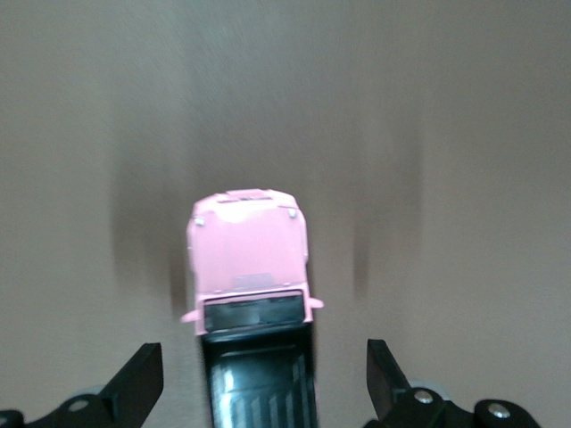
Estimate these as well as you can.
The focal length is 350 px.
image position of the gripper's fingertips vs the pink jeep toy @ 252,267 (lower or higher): Lower.
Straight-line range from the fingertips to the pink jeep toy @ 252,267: 5.2 cm.
